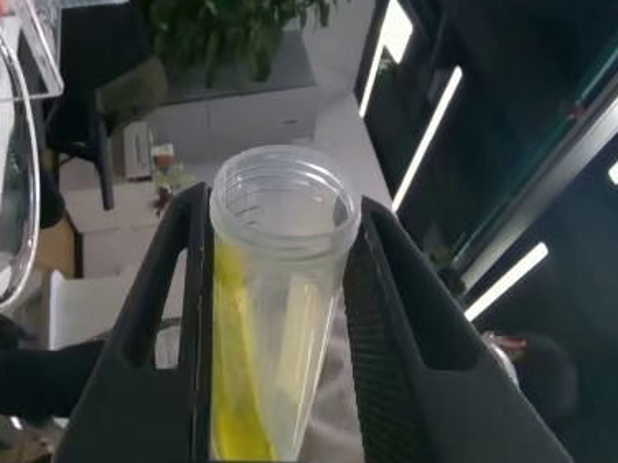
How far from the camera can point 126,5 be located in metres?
0.968

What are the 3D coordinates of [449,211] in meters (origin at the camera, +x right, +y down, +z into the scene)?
(1.222, -0.176, 4.982)

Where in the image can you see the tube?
(279, 325)

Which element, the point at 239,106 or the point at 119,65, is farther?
the point at 239,106

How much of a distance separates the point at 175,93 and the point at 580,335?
322.3 cm

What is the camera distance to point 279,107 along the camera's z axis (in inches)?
137.01

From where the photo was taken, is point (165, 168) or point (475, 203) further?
point (475, 203)

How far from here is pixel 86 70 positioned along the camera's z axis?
107.1 centimetres

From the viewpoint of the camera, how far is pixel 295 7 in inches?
114.07

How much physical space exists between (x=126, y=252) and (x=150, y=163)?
0.707 metres

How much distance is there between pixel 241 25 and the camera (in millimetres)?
2858

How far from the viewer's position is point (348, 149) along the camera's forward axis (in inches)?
149.51

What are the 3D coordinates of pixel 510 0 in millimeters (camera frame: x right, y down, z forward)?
(1394, -1625, 3974)

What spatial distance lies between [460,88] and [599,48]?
1273 mm

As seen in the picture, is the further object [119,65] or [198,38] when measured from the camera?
[198,38]

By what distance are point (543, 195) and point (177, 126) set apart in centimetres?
251.2

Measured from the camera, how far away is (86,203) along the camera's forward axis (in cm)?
325.0

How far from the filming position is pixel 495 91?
13.123ft
